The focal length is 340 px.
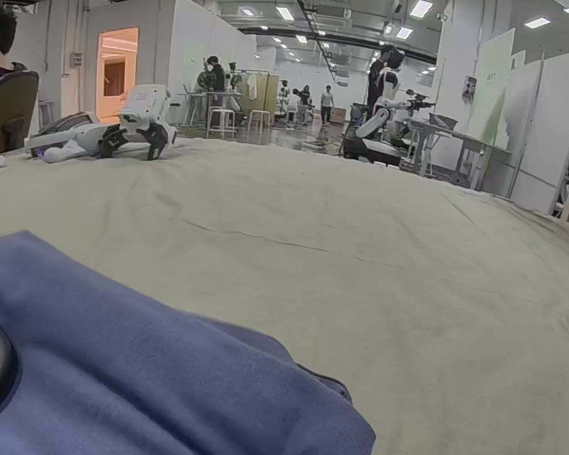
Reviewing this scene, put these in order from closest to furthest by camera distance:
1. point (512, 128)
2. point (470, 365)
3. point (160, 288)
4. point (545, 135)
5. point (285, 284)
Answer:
point (470, 365)
point (160, 288)
point (285, 284)
point (545, 135)
point (512, 128)

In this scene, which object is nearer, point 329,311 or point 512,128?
point 329,311

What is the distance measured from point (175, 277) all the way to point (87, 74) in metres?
8.095

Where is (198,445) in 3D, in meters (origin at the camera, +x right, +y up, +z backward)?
(-0.034, -0.082, -0.108)

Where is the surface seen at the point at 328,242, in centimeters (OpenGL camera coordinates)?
(4.5, -1.5, -34.8)

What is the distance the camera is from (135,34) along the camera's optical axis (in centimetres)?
614.6

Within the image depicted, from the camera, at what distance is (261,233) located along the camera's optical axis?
0.345m

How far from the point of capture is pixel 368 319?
0.738 ft

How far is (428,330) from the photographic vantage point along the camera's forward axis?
22.3cm

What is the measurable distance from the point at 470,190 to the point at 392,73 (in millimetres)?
3316

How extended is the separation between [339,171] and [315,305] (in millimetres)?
596

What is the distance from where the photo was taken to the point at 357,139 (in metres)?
4.048

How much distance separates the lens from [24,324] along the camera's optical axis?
0.133 m

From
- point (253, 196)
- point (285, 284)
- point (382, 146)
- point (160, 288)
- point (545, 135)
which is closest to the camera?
point (160, 288)

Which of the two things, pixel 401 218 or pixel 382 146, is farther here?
pixel 382 146

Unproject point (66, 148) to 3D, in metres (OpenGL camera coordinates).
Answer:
(-0.487, 0.211, -0.672)

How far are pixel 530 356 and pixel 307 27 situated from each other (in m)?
7.766

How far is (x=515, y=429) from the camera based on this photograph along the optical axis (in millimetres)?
141

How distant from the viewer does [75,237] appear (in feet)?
0.961

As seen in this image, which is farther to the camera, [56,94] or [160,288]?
[56,94]

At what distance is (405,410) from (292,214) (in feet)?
0.961

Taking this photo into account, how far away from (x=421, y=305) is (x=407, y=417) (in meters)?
0.123

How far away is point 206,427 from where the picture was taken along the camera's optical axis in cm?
11.1
